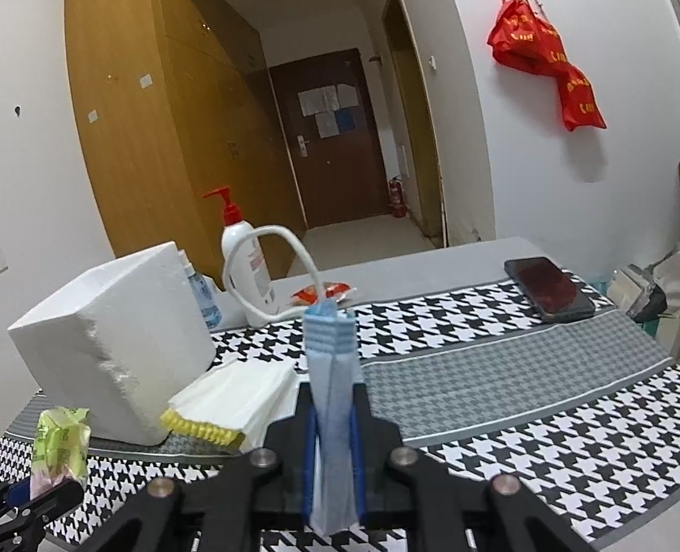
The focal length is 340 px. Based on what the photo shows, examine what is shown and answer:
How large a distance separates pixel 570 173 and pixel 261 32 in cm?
361.4

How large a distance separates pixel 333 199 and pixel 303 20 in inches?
89.62

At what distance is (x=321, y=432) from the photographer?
3.88 inches

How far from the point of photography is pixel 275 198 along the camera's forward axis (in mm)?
2855

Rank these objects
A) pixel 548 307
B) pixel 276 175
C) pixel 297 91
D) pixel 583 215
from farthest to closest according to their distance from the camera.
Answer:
pixel 297 91
pixel 276 175
pixel 583 215
pixel 548 307

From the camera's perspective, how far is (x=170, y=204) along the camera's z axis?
141.1cm

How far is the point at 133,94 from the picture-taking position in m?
1.188

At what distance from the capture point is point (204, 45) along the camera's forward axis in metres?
1.615

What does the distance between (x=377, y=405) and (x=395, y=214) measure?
11.826 ft

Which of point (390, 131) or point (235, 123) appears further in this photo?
point (390, 131)

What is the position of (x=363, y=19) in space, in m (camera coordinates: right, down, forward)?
(0.287, -2.977, 3.028)

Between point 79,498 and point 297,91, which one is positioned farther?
point 297,91

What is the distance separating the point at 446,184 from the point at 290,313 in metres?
1.730

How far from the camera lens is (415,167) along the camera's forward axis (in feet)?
8.849

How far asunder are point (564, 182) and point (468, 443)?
1428mm

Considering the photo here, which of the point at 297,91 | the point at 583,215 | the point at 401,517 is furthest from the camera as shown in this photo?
the point at 297,91

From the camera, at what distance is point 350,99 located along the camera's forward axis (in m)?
3.435

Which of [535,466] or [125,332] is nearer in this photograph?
[535,466]

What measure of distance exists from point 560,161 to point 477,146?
38.4cm

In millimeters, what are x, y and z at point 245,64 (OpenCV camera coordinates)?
(-810, -1882, 2449)

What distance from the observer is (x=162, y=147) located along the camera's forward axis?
130.0cm

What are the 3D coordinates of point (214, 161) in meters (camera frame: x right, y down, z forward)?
(-0.672, -0.637, 1.667)

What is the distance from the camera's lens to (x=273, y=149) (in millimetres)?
3040
